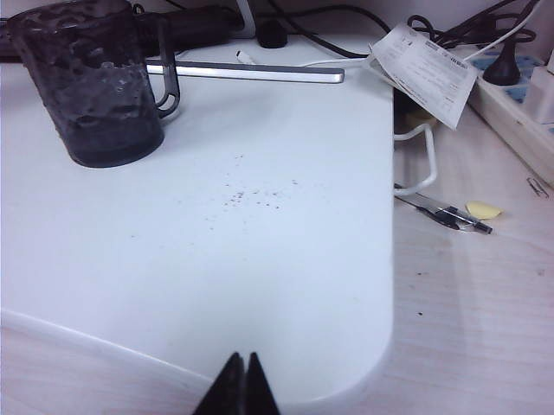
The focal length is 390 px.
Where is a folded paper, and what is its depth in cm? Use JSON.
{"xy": [426, 71], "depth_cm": 39.6}
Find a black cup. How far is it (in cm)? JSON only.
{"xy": [96, 82], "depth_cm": 25.8}
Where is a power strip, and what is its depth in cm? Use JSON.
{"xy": [519, 109], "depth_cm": 37.9}
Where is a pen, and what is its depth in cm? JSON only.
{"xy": [446, 213], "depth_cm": 31.8}
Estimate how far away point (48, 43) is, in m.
0.239
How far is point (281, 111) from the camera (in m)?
0.350
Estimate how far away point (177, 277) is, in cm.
20.6
